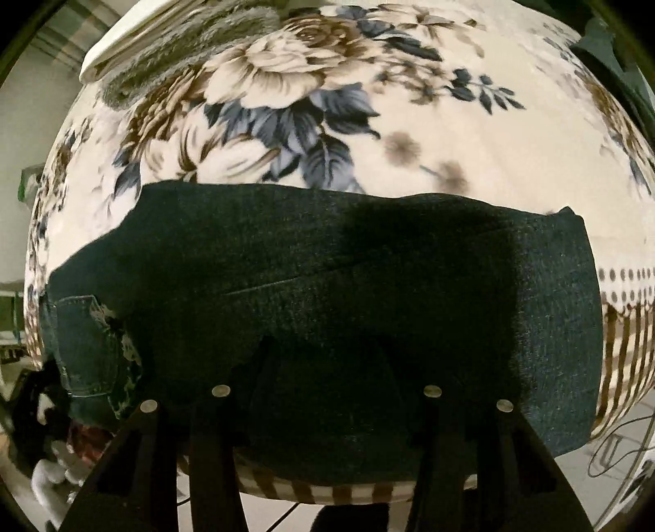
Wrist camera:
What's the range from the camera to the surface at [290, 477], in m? Estimated at 0.128 metres.
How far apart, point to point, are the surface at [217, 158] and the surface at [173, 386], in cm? Around 17.0 centimetres.
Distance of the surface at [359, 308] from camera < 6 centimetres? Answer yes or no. no
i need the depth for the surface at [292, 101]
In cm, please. Estimated at 15.5 centimetres.
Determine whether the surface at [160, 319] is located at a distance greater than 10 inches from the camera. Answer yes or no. no
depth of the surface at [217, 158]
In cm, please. Approximately 16.2 centimetres.
